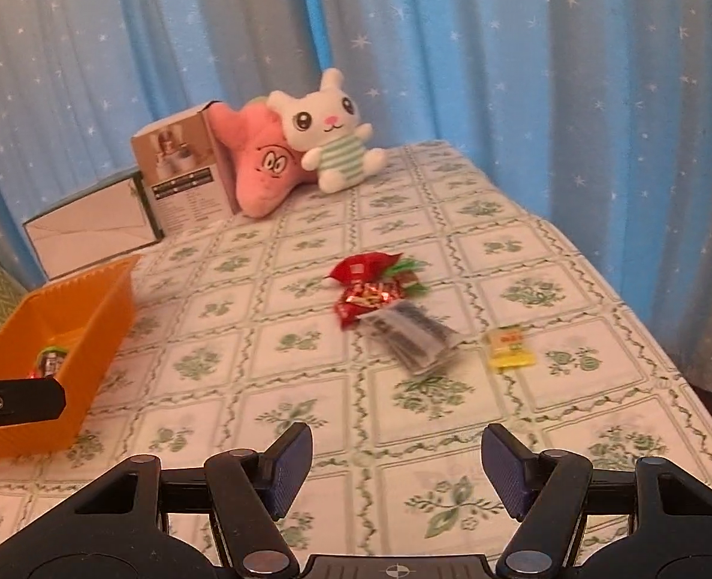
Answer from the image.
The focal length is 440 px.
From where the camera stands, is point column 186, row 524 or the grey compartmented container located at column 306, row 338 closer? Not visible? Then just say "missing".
missing
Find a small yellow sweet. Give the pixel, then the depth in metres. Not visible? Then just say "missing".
column 509, row 348, 0.296m
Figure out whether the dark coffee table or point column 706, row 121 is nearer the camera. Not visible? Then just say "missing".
missing
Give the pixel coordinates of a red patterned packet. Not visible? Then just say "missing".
column 368, row 297
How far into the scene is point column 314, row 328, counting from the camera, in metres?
about 0.392m
